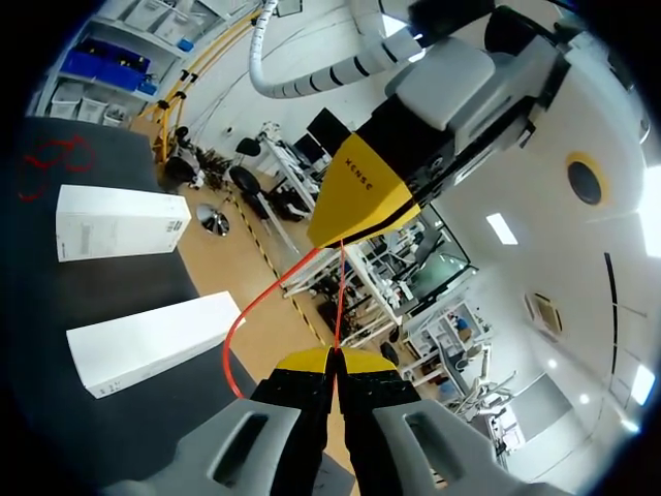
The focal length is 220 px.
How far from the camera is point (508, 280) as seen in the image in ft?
11.599

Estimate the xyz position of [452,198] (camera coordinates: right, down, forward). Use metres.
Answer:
(2.494, -1.153, 4.082)

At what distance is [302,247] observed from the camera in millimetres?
3088

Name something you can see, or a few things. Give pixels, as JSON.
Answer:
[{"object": "tape", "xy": [340, 304]}]

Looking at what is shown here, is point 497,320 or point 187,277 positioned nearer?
point 187,277

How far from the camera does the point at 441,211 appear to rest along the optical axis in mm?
5207

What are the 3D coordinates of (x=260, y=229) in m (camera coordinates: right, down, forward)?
(-0.861, -0.263, 2.384)

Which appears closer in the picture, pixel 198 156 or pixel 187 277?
pixel 187 277

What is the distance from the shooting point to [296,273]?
198.3 centimetres

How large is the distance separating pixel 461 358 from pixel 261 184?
12.188 ft

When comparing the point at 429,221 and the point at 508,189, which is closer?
the point at 508,189

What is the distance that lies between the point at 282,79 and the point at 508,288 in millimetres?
5434

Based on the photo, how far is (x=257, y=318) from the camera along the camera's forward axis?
150.9 centimetres

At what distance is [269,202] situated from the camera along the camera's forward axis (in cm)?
289.1

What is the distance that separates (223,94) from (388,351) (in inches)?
131.94

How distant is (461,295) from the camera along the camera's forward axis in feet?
13.030

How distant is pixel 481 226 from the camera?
11.751 feet

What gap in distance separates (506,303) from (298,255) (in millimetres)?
4269
